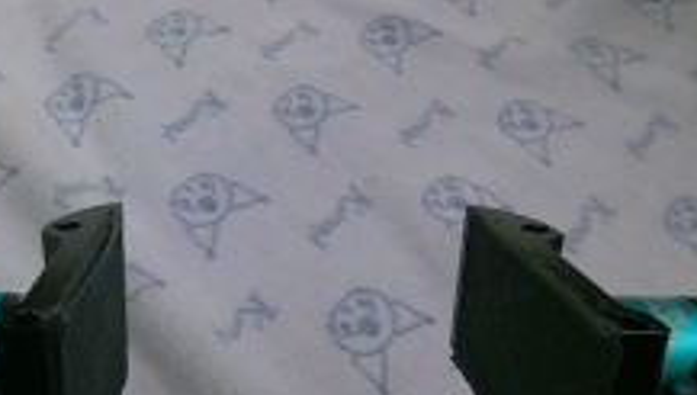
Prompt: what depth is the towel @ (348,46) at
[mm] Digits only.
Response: 271

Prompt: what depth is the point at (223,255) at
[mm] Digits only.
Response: 199

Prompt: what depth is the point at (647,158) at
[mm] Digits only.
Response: 260

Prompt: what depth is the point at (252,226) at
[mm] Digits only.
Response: 208

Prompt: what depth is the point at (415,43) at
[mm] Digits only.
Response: 279

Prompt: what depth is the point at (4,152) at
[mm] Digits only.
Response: 207

